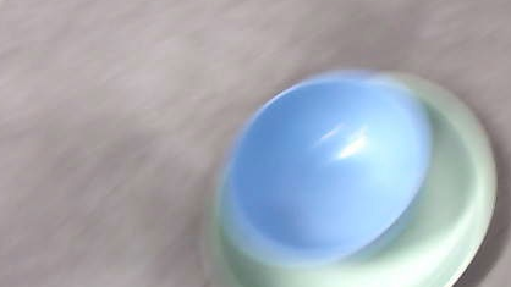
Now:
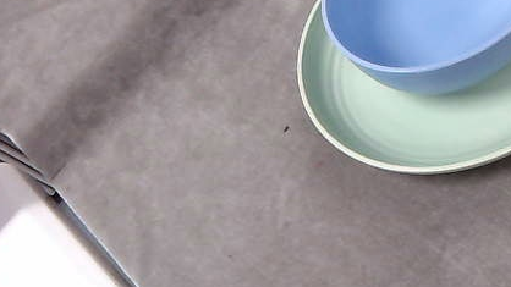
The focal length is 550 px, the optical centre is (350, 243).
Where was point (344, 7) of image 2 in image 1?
[246, 187]
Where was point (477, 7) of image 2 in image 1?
[368, 173]
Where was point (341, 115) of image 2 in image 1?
[254, 279]
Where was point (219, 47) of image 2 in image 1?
[133, 206]
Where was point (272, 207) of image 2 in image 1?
out of view
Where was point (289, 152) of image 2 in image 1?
out of view
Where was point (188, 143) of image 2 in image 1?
out of view
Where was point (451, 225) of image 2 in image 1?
out of view
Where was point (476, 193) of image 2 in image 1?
out of view
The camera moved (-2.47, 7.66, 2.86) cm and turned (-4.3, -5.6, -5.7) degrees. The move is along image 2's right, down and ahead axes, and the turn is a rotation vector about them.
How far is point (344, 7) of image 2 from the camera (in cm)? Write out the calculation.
In image 1: (246, 187)
Lens distortion: small
With the camera's turn undone = (246, 187) rotated by (4.3, 5.6, 5.7) degrees = (308, 139)
Shift in y = 139 − 7 = 132 px
Pixels from centre = 139 − 243 = -104 px
Depth = (focal length × move down − pixels from centre × move ahead) / shift = (550 × 7.66 − (-104) × 2.86) / 132 = (4213 − (-297.44)) / 132 = 4510.44 / 132 = 34.2 cm
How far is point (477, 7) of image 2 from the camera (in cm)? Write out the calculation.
In image 1: (368, 173)
Lens distortion: small
With the camera's turn undone = (368, 173) rotated by (4.3, 5.6, 5.7) degrees = (432, 135)
Shift in y = 135 − 7 = 128 px
Pixels from centre = 135 − 243 = -108 px
Depth = (focal length × move down − pixels from centre × move ahead) / shift = (550 × 7.66 − (-108) × 2.86) / 128 = (4213 − (-308.88)) / 128 = 4521.88 / 128 = 35.3 cm
